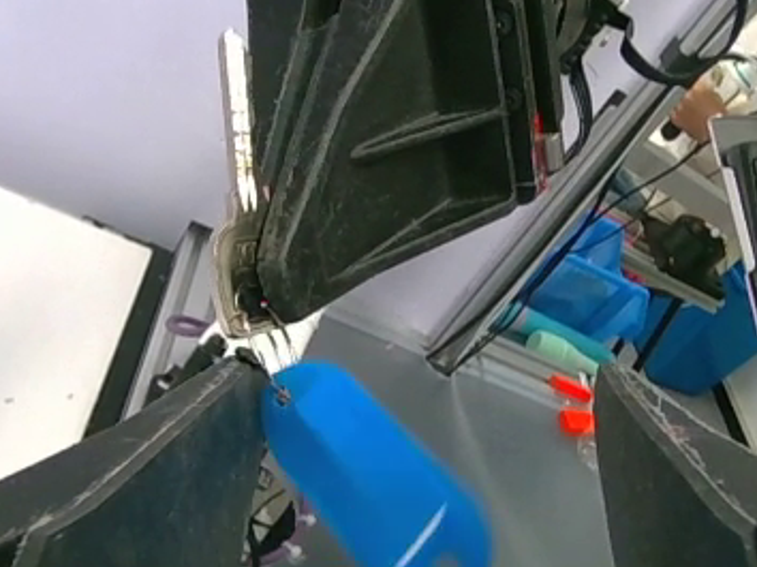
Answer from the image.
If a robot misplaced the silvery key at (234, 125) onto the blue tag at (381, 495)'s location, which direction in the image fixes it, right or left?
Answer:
left
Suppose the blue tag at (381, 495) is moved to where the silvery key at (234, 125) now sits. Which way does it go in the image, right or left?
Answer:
left
